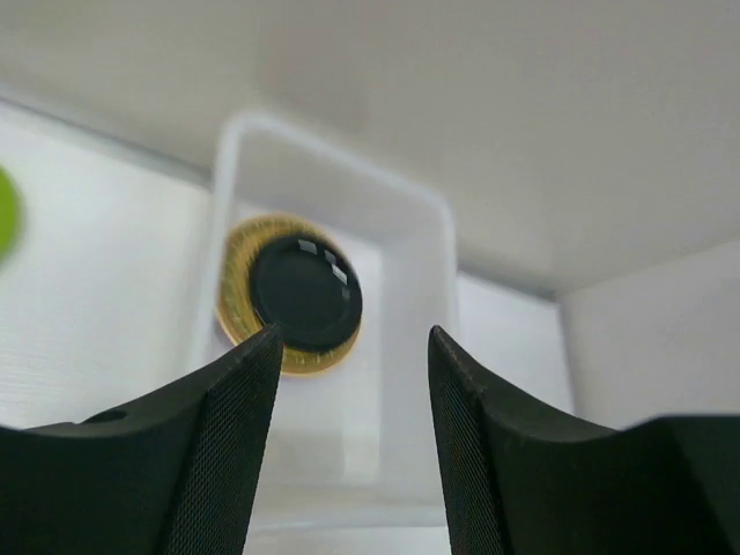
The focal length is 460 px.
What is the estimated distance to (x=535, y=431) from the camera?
0.065 meters

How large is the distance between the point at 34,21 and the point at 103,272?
8.96 inches

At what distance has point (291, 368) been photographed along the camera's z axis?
511 millimetres

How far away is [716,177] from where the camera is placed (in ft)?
1.855

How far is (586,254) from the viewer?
2.486 ft

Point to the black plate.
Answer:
[305,291]

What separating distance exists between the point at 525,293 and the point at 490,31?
1.995ft

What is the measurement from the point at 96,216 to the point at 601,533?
0.549 meters

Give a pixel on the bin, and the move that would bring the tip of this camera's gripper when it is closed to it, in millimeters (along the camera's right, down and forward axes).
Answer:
(430,237), offset (89, -77, 474)

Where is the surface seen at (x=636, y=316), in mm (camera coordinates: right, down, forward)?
(487, 63, 823)

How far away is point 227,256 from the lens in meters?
0.509

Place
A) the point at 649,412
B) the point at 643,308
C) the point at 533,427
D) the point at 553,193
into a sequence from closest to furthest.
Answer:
the point at 533,427 < the point at 553,193 < the point at 649,412 < the point at 643,308

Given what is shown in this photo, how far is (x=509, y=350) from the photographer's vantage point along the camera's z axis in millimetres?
826

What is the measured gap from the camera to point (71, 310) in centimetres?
43.8

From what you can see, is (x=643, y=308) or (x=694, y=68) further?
(x=643, y=308)

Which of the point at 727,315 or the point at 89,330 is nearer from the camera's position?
the point at 89,330

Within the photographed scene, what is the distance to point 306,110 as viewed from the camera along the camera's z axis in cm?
47.4

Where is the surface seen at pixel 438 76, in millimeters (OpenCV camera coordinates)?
(66, -196, 433)

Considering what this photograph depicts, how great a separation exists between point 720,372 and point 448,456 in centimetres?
80.3
